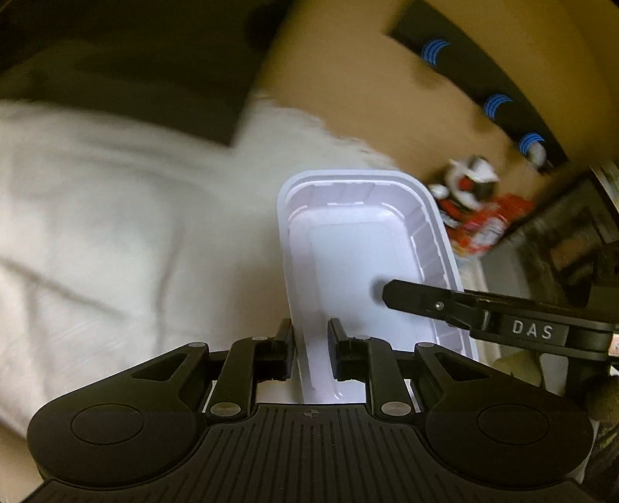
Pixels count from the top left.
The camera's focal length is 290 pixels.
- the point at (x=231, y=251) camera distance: 38.8 cm
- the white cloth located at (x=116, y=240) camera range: 28.7 cm
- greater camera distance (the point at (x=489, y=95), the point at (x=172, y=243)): the point at (x=489, y=95)
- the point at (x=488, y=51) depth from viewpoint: 31.2 cm
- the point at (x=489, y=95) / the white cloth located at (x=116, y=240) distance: 60.6 cm
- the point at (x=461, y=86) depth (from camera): 38.5 cm
